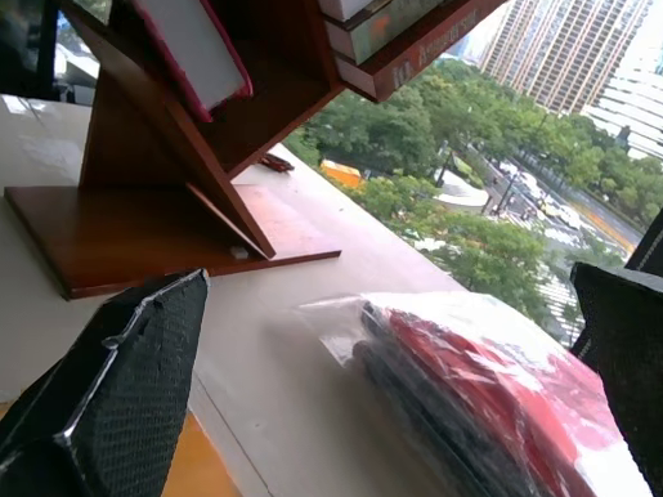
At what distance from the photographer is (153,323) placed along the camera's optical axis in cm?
7.6

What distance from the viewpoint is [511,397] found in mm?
291

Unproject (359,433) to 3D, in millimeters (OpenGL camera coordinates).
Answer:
(18, -116, -326)

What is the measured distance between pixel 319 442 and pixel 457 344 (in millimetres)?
106

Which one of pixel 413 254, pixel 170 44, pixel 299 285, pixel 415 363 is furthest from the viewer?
pixel 413 254

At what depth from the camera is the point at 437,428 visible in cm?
30.9

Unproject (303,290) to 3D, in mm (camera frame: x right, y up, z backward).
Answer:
(-25, -37, -461)

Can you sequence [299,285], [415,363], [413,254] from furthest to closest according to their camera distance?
[413,254]
[299,285]
[415,363]

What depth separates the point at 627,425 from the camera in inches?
3.24

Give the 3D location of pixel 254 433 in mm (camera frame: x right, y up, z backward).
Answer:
(-45, -107, -302)

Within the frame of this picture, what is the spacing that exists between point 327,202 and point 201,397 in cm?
43.7

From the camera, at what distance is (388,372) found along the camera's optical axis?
350 millimetres

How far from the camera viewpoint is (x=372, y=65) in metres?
0.357

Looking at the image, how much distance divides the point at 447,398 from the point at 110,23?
0.385m

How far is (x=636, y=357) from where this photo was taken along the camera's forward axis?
0.079m

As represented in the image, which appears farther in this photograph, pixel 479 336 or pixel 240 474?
pixel 479 336

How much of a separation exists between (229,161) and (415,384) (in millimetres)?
212

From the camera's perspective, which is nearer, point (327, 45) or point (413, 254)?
point (327, 45)

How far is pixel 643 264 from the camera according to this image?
0.538 meters

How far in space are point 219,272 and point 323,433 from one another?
17.5 centimetres

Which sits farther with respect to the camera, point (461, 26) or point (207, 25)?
point (461, 26)

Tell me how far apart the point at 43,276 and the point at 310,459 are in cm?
22.4

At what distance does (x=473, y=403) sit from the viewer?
288 millimetres
